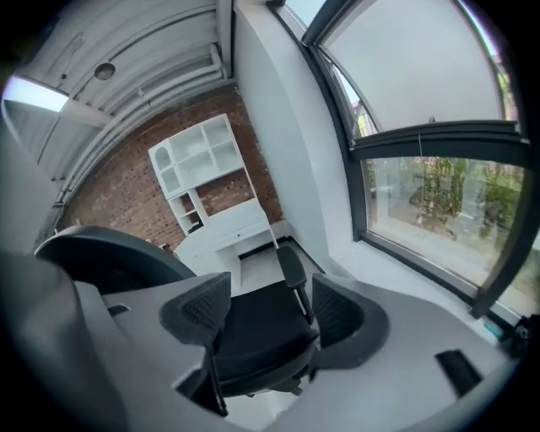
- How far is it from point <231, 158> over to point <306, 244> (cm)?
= 136
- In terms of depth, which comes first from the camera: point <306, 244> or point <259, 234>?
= point <306, 244>
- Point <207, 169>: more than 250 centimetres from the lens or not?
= Nope
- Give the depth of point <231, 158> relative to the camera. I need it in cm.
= 149
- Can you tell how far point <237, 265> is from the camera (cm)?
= 165
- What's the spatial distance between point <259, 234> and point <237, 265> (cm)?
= 54
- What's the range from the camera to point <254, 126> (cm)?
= 143
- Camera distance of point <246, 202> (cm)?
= 166
